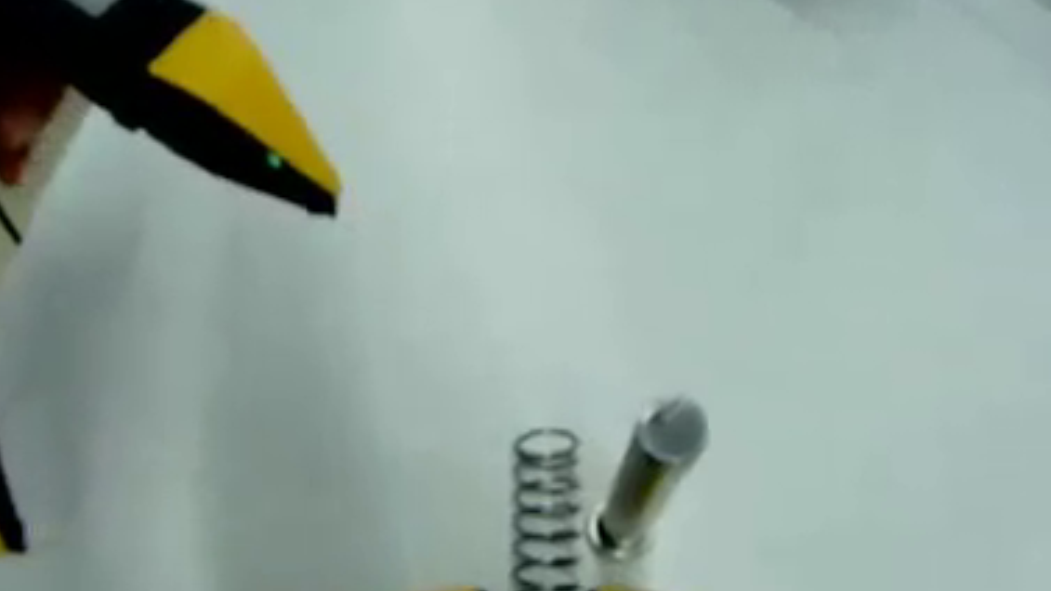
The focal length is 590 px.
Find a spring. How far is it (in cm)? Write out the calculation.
Location: (542, 531)
Edge pixels: (510, 541), (583, 543)
Apparent span = sqrt((583 - 510)^2 + (543 - 541)^2) = 73 px
True span ≈ 1.7 cm
Depth = focal length * true span / apparent span = 590 * 1.7 / 73 = 13.7 cm
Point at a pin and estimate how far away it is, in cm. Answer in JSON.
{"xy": [645, 478], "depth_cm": 9.1}
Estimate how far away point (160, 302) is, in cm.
17.0
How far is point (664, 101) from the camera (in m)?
0.24
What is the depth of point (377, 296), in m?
0.17
